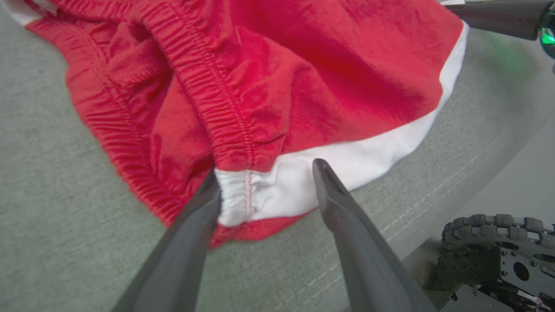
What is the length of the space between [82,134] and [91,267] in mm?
62

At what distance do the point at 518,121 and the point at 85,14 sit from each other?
319 mm

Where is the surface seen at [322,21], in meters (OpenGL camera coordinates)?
(0.025, 0.074, -0.116)

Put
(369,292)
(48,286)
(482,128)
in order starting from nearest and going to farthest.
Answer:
(369,292) → (48,286) → (482,128)

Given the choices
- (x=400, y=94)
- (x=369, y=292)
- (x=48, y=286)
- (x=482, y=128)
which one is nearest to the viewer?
(x=369, y=292)

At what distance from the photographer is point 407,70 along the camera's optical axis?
136 mm

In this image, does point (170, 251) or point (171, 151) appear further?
point (171, 151)

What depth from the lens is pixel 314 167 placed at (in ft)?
0.337

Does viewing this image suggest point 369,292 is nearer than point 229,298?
Yes

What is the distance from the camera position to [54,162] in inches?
3.82

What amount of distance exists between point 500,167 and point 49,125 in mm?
290

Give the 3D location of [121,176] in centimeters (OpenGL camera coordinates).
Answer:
(-7.2, -1.0, -10.0)

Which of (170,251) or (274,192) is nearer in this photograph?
(170,251)

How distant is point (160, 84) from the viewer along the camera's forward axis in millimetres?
112

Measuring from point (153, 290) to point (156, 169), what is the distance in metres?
0.064

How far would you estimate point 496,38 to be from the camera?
19.2 centimetres

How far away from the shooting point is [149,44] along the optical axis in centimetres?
10.5

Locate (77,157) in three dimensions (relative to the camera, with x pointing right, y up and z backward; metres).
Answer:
(-0.094, -0.001, -0.099)

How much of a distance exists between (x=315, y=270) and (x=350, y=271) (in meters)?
0.051

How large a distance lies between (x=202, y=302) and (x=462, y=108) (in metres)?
0.206

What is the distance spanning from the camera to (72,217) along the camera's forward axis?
0.091 metres

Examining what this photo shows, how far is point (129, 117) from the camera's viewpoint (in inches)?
4.24

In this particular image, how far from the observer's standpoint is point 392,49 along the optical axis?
142 mm
